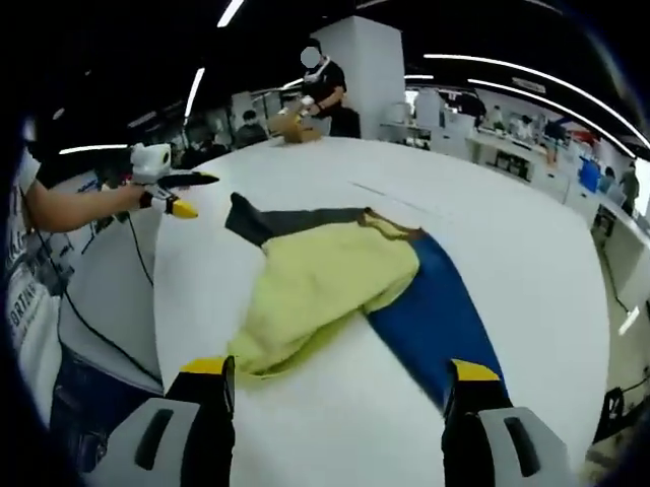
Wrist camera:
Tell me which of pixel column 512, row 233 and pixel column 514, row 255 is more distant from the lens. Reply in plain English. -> Between pixel column 512, row 233 and pixel column 514, row 255, the greater distance from the camera belongs to pixel column 512, row 233.
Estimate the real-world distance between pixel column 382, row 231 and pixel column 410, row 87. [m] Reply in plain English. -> Taking depth into account, pixel column 382, row 231 and pixel column 410, row 87 are 5.521 metres apart.
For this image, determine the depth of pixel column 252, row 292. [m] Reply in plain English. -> Measured from the camera, pixel column 252, row 292 is 0.302 metres away.
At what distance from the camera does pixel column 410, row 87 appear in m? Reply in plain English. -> The z-distance from the camera to pixel column 410, row 87 is 3.681 metres.
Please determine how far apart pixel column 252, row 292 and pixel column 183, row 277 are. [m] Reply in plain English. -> Pixel column 183, row 277 lies at a distance from pixel column 252, row 292 of about 0.181 metres.
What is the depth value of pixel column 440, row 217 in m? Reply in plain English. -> The distance between the lens and pixel column 440, row 217 is 0.410 metres.
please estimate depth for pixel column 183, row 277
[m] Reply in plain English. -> Measured from the camera, pixel column 183, row 277 is 0.347 metres away.
